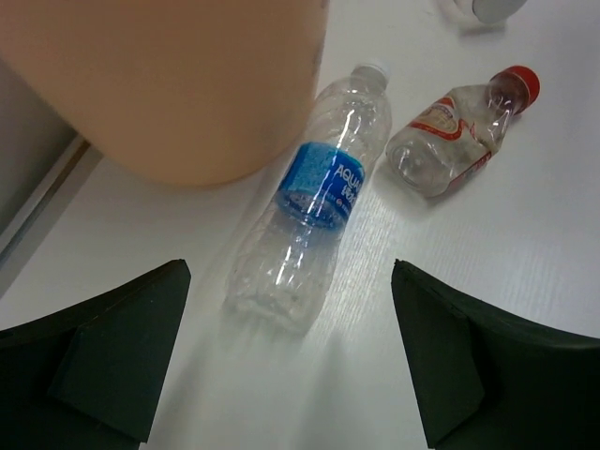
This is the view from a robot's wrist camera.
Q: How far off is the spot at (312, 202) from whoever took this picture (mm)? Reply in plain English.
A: 245 millimetres or so.
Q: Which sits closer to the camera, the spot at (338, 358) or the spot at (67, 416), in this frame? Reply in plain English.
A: It's the spot at (67, 416).
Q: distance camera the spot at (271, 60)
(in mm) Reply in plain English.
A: It's 198 millimetres away.
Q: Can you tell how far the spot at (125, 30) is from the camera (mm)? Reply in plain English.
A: I'd say 146 millimetres.
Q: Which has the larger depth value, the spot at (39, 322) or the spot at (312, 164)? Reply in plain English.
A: The spot at (312, 164), by depth.
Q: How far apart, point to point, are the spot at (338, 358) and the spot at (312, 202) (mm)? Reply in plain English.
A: Looks like 114 millimetres.
